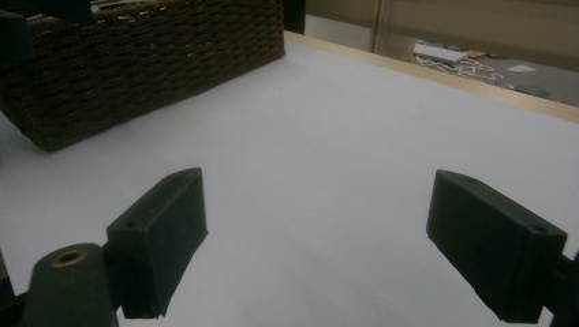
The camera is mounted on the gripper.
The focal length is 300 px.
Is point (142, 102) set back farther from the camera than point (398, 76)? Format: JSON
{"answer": false}
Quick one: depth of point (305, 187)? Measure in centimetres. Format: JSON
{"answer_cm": 27.1}
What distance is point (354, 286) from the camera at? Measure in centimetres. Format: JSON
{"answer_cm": 19.7}
